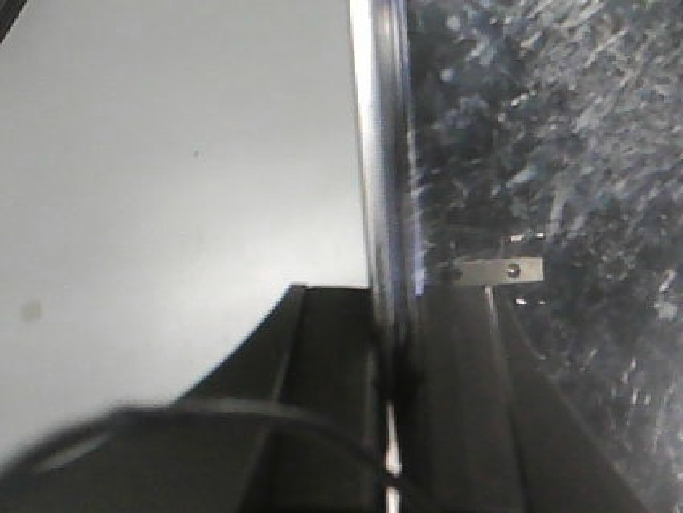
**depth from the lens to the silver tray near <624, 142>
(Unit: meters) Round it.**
Around 0.17 m.

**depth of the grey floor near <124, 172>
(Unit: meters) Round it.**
Around 1.15 m.

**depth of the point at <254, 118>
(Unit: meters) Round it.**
Around 1.19 m.

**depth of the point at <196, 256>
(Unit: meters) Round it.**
Around 1.15 m.

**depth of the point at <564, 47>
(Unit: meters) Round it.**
Around 0.16 m.

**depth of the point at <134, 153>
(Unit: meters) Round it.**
Around 1.15 m.

